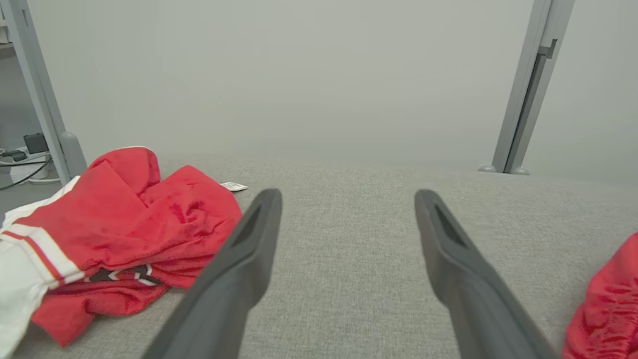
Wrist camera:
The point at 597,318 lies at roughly 17.8 centimeters from the camera.
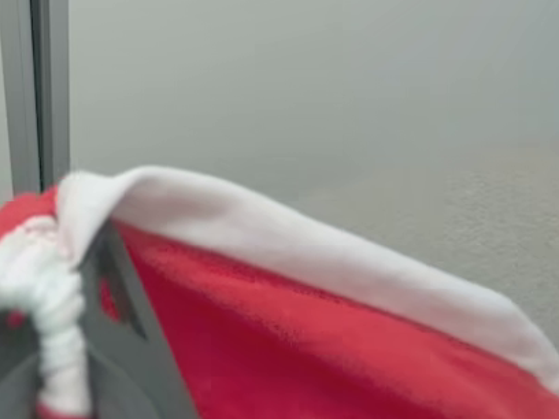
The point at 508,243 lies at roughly 43.9 centimeters from the camera.
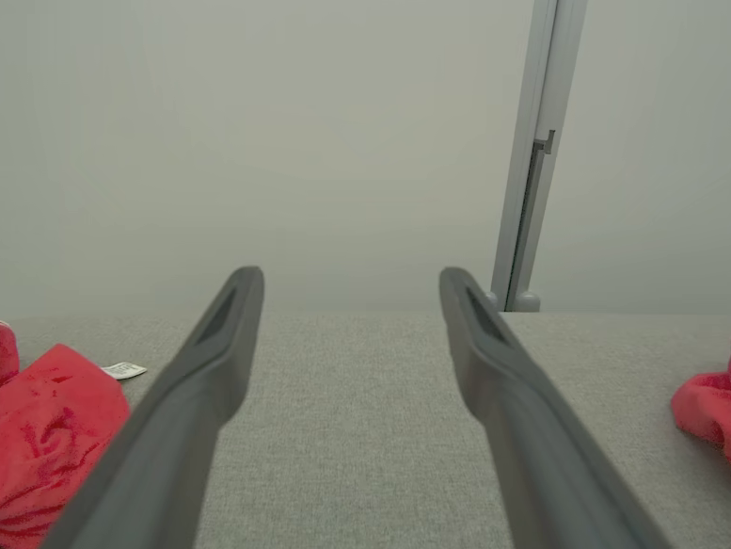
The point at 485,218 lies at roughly 69.1 centimeters from the camera.
